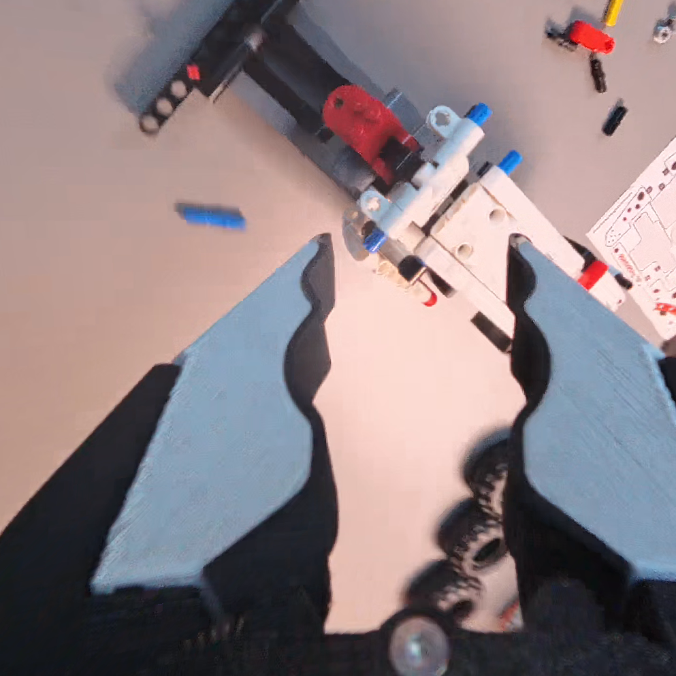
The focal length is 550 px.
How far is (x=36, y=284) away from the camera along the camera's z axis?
0.766ft

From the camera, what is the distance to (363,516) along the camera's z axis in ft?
1.18

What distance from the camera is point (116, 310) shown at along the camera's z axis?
0.25 m

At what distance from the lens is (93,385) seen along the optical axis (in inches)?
10.34

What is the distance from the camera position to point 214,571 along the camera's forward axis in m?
0.07

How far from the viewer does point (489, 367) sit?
0.33m

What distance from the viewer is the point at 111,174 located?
8.62 inches

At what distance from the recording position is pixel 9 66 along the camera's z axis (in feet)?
0.63

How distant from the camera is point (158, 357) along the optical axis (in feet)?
0.87
